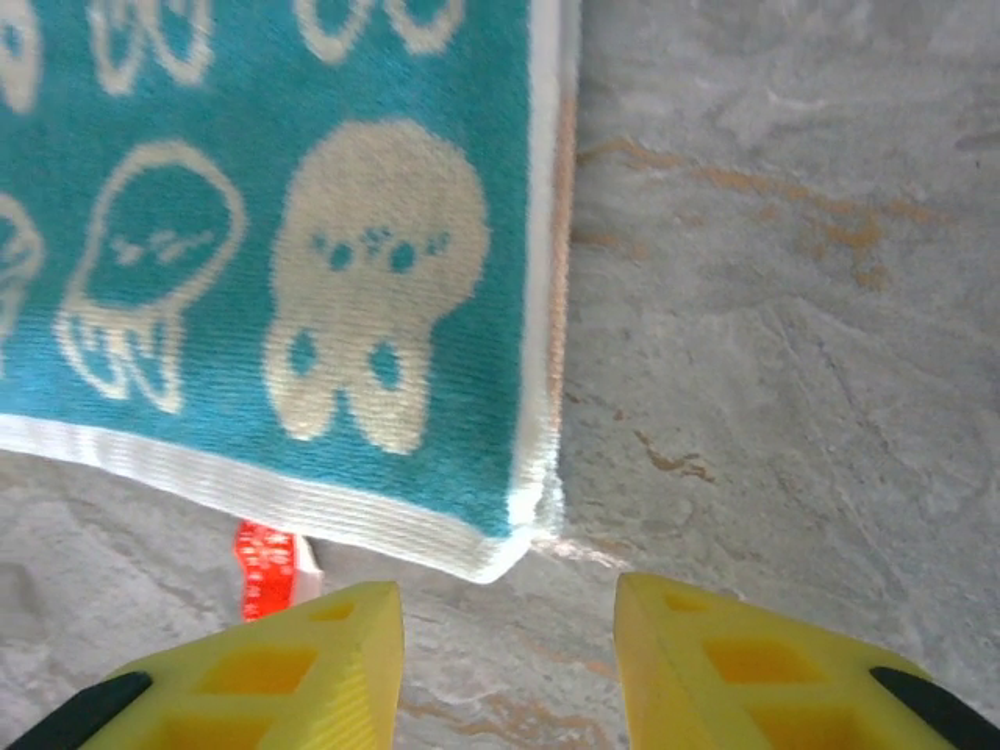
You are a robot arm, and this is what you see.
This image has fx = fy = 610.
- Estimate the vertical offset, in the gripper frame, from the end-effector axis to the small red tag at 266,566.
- 2.8 centimetres down
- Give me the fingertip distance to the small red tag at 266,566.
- 7.4 centimetres
